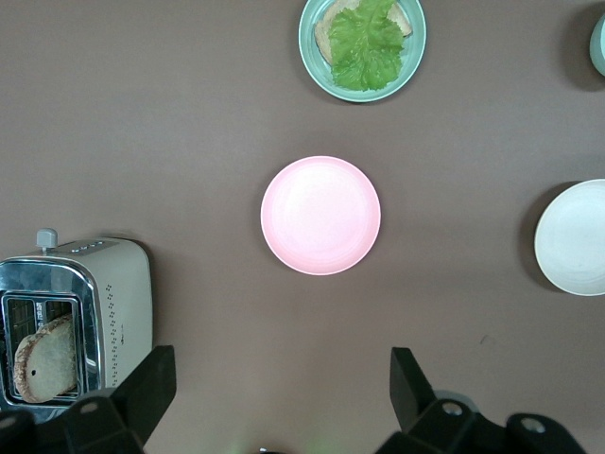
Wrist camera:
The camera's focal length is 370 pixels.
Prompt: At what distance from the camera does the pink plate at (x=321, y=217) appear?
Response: 628 mm

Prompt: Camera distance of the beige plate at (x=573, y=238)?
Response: 608 mm

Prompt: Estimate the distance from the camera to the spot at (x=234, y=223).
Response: 636 mm

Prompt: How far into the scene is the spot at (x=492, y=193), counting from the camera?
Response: 618 mm

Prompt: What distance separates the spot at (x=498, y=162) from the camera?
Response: 610 mm

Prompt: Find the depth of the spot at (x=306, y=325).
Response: 661 mm

